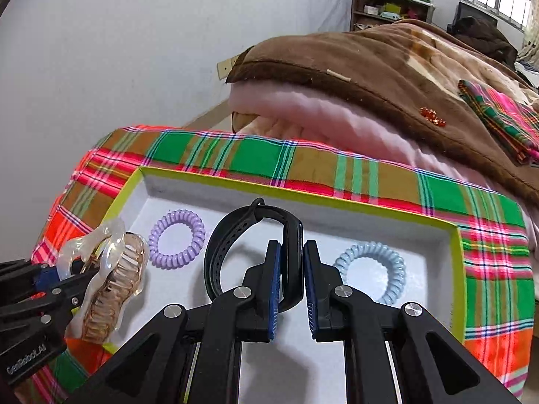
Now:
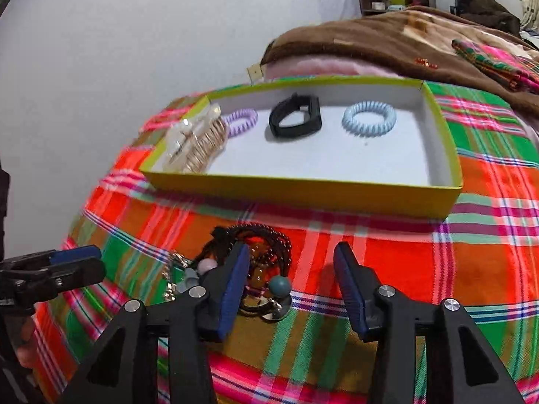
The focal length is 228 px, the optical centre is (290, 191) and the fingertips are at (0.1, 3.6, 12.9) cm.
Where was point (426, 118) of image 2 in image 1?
[442, 271]
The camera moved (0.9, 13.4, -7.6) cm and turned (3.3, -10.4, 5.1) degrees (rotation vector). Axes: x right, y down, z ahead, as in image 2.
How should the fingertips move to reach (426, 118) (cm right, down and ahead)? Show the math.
In image 1: (442, 271)
Lens distortion: too large to triangulate
Depth by eye ≈ 18.6 cm
Right of the camera ≈ 13.4 cm
Down from the camera ≈ -7.2 cm
From the fingertips = (right, down, depth) − fingertips = (13.4, -7.2, 18.6) − (0.1, 3.6, 12.9) = (13.3, -10.8, 5.7) cm
Between the fingers? no
